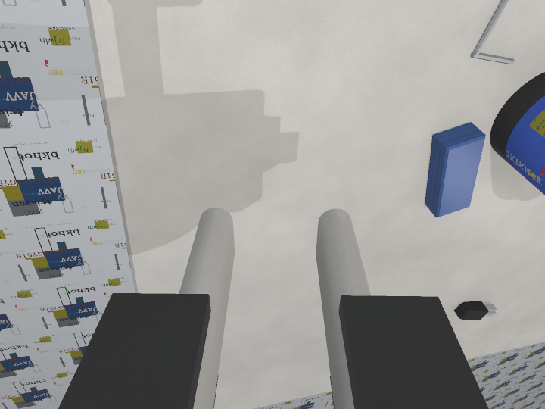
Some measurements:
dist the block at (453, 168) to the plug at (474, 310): 0.22 m
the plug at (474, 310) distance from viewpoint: 0.39 m
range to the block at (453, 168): 0.24 m
